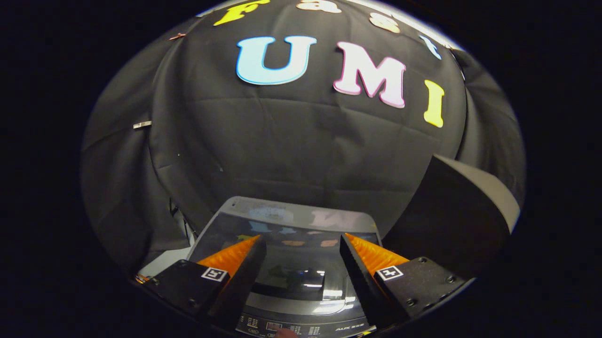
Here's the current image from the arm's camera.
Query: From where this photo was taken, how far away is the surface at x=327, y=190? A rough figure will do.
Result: 28 in
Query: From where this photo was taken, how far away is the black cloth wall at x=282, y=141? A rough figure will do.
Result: 23 in
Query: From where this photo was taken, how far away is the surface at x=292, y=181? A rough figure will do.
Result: 27 in
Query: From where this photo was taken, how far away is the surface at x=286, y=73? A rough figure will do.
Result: 18 in
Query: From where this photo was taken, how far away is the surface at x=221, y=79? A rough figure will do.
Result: 17 in
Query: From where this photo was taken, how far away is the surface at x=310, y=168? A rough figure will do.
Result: 26 in
